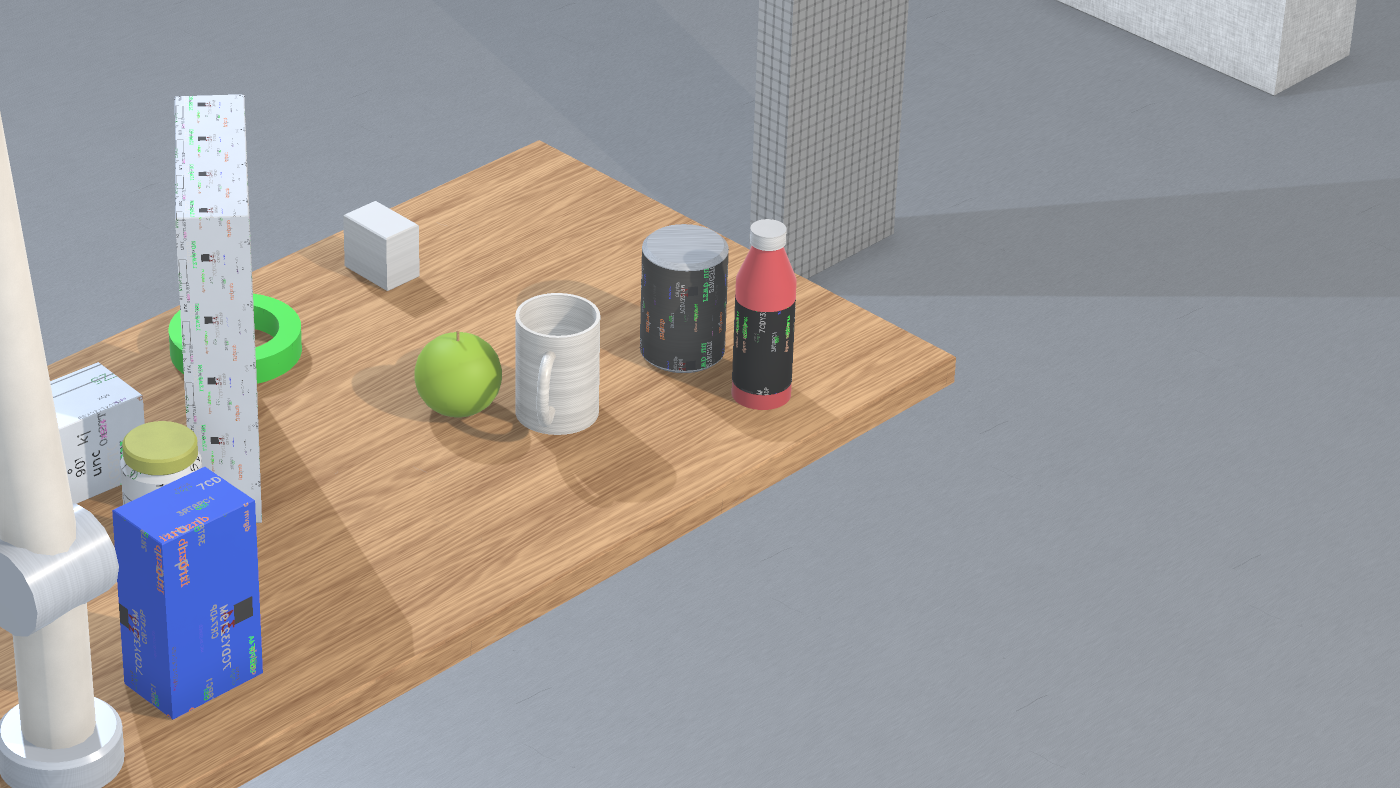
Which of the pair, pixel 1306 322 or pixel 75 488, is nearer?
pixel 75 488

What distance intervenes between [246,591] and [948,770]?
115.1 cm

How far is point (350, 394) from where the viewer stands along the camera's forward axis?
3197 millimetres

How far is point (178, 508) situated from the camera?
2.768m

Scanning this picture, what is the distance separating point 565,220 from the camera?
345.1 cm

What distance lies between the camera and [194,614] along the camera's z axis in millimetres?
2785

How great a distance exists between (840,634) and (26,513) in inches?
58.51

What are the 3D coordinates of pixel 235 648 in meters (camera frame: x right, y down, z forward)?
(-0.350, 0.192, 2.834)

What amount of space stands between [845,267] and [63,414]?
1.725 meters

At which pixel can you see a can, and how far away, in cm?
[683,298], 319.4 cm

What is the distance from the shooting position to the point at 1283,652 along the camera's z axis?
395.8 cm

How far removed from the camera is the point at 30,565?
2630 millimetres

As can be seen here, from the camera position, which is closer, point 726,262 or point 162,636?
point 162,636

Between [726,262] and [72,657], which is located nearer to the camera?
[72,657]

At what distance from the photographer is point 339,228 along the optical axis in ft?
15.212

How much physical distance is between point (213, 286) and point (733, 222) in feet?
5.970

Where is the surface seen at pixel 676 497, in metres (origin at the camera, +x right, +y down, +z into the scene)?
(-0.019, 0.085, 3.082)

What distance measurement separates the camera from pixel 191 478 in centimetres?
280.1

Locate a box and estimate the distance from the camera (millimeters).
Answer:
(217,287), 2910 millimeters
